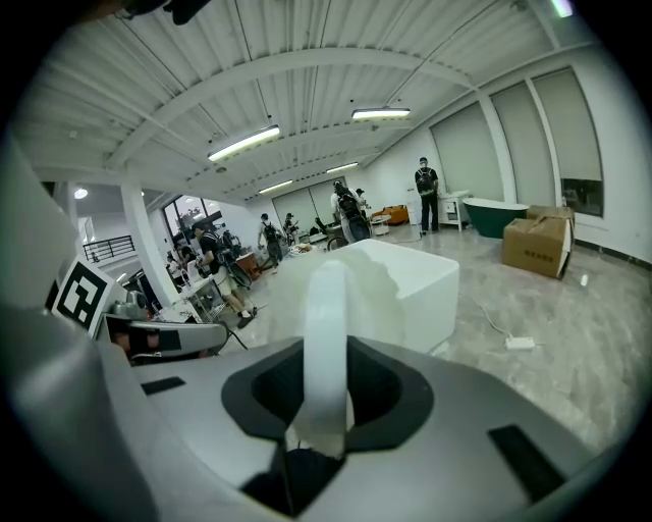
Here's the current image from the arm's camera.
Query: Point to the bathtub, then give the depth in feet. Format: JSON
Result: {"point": [422, 285], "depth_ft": 2.5}
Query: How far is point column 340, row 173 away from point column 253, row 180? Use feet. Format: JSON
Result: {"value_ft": 11.5}
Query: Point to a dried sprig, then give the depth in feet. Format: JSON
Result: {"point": null, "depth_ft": null}
